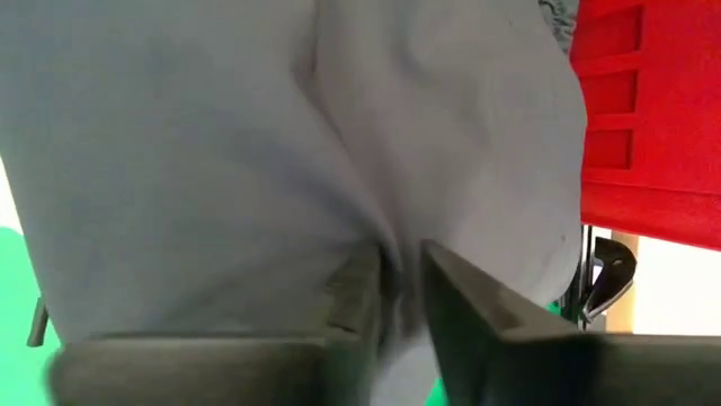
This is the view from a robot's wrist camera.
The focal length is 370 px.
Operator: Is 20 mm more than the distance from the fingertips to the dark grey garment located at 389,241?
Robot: Yes.
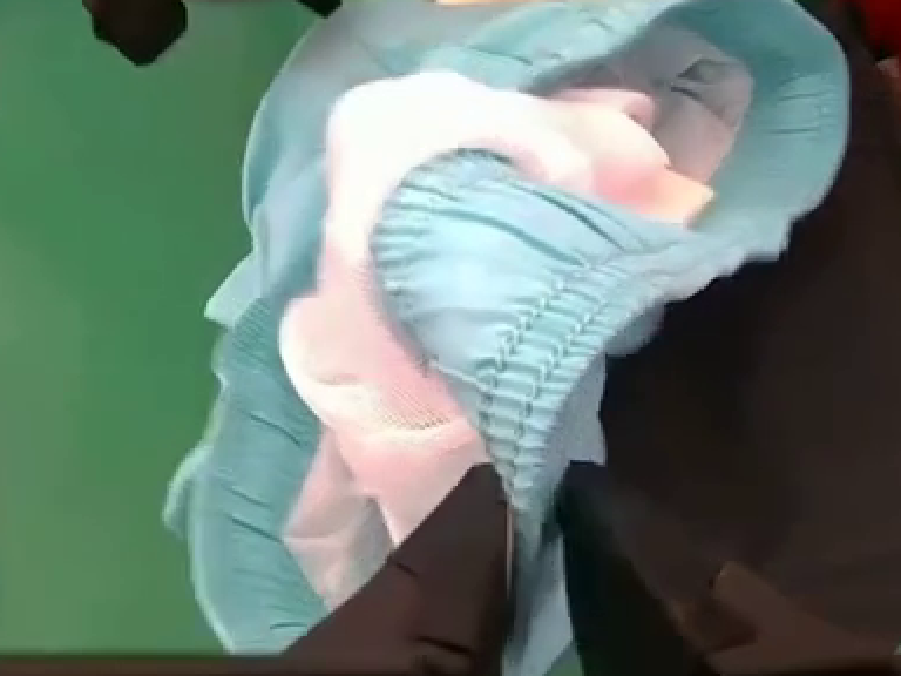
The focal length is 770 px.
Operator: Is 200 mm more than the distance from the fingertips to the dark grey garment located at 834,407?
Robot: No.
